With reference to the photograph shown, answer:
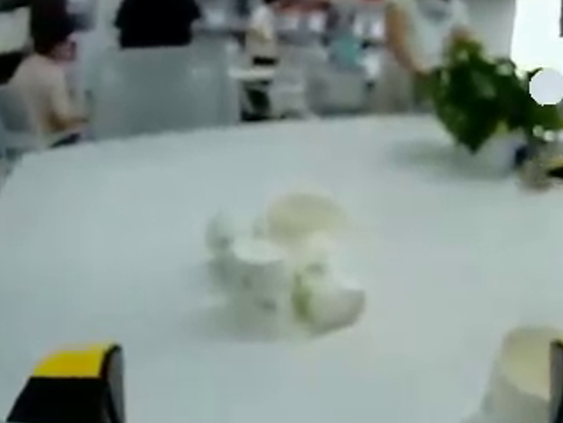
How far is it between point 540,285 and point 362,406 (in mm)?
305

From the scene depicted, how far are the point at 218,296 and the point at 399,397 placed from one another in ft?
0.720

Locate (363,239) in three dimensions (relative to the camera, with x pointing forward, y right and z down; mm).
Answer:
(527, 116, 41)

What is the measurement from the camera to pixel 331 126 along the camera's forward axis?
1198mm

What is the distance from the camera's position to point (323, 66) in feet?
9.080

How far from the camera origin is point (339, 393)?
287mm

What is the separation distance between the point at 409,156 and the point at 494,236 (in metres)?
0.422

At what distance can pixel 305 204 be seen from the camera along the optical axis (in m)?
0.441

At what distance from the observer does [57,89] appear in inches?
67.67

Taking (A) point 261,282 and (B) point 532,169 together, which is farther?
(B) point 532,169

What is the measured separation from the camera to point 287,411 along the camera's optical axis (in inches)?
10.72

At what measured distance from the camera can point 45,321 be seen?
0.343 m

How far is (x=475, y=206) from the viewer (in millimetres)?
632

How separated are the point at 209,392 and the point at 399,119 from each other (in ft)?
4.238

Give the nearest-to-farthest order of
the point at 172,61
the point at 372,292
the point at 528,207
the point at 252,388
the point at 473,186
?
the point at 252,388, the point at 372,292, the point at 528,207, the point at 473,186, the point at 172,61

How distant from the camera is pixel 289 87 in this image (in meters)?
2.685

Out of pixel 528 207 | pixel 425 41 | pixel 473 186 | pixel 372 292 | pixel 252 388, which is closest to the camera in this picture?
pixel 252 388

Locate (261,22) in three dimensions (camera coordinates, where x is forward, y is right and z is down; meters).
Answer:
(4.353, -0.307, -2.374)

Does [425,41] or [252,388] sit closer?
[252,388]

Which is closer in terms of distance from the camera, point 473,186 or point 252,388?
point 252,388

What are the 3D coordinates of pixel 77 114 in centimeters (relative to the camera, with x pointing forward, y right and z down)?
(181.8, -114.3, -50.9)

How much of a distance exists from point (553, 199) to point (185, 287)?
74.3cm

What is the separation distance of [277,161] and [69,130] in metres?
1.553
